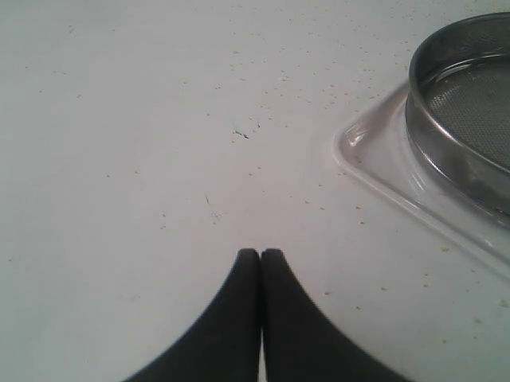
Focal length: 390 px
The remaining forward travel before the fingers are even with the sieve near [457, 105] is 218 millimetres.
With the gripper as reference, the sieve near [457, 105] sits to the right.
